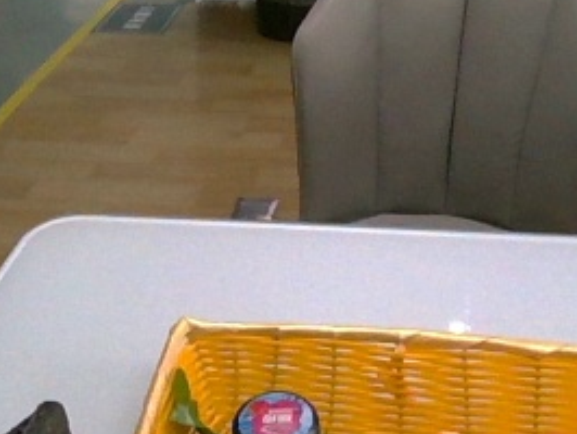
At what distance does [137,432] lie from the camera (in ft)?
1.517

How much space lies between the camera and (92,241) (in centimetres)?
81.2

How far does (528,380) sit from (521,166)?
0.563 meters

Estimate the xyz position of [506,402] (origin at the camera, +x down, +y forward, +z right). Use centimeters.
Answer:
(11.7, 53.4, 13.8)

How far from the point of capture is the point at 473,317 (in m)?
0.691

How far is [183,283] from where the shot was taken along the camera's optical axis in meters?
0.751

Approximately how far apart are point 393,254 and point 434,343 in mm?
258

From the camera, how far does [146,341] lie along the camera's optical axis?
675 mm

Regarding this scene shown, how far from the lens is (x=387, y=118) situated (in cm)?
108.6

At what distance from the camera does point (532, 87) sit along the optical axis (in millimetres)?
1022

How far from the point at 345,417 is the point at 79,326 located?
0.258 meters

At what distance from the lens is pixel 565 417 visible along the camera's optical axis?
531 mm

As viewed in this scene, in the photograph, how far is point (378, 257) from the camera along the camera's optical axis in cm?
78.3

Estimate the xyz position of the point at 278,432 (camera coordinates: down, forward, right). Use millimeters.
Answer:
(111, 441, -5)

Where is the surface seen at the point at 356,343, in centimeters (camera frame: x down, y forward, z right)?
(8.0, 53.7, 4.3)
